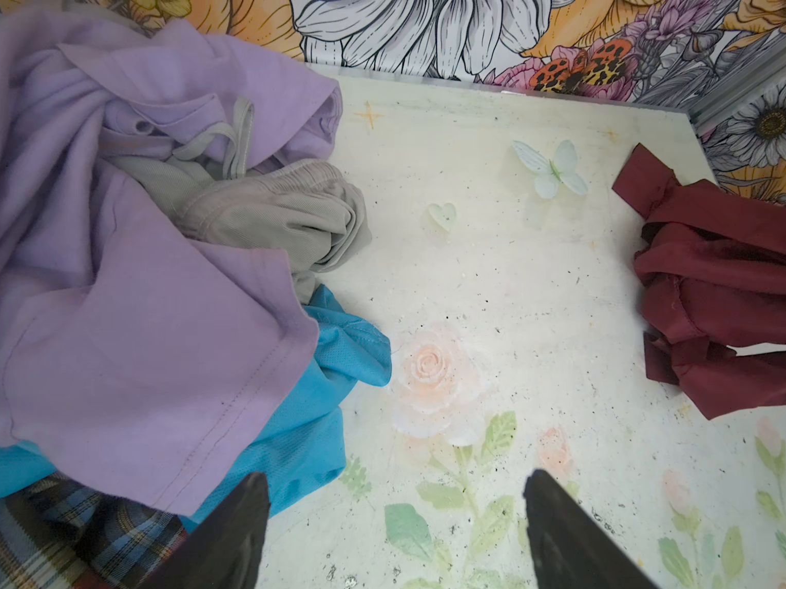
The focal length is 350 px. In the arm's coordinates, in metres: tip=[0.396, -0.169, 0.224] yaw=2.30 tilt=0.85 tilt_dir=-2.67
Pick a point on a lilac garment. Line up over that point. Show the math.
Lilac garment: pixel (118, 342)
Going straight down, the gripper lands at: (330, 458)
Offset right in the image: about -0.108 m
Offset up in the image: about 0.052 m
Image right, in the arm's axes = (cos(yaw), sin(yaw)) = (cos(2.30), sin(2.30)) = (-0.666, 0.746)
Image up, in the arm's axes = (-sin(yaw), cos(yaw)) = (-0.746, -0.666)
Move = offset right * image right + offset up * image up = -0.108 * (-0.666, 0.746) + 0.052 * (-0.746, -0.666) = (0.033, -0.115) m
Target = tip + move = (0.396, -0.169) + (0.033, -0.115) = (0.429, -0.284) m
Length of the move = sqrt(0.033^2 + (-0.115)^2) = 0.120 m
Lined up already (within 0.02 m)? 0.120 >= 0.02, so no
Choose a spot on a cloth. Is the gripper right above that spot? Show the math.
Cloth: pixel (751, 272)
Going straight down, the gripper lands at: (330, 458)
Offset right in the image: about 0.401 m
Offset up in the image: about 0.153 m
Image right, in the arm's axes = (cos(yaw), sin(yaw)) = (cos(2.30), sin(2.30)) = (-0.666, 0.746)
Image up, in the arm's axes = (-sin(yaw), cos(yaw)) = (-0.746, -0.666)
Move = offset right * image right + offset up * image up = 0.401 * (-0.666, 0.746) + 0.153 * (-0.746, -0.666) = (-0.381, 0.197) m
Target = tip + move = (0.396, -0.169) + (-0.381, 0.197) = (0.015, 0.028) m
Length of the move = sqrt((-0.381)^2 + 0.197^2) = 0.429 m
Lined up (within 0.02 m)? 0.429 >= 0.02, so no
